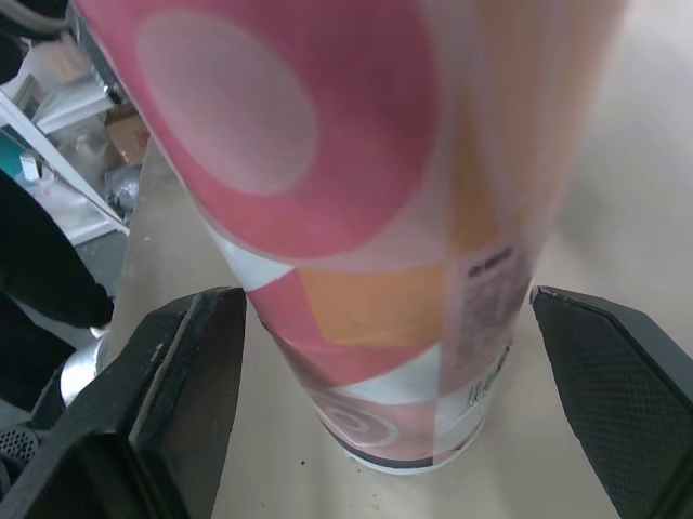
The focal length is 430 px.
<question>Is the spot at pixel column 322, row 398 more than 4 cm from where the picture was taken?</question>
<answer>yes</answer>
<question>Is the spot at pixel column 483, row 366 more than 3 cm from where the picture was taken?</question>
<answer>yes</answer>
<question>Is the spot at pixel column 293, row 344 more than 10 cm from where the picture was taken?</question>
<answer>no</answer>
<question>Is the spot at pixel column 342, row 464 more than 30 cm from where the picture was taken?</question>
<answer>no</answer>
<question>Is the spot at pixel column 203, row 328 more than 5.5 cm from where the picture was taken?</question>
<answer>yes</answer>
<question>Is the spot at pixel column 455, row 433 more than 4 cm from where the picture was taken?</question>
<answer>yes</answer>
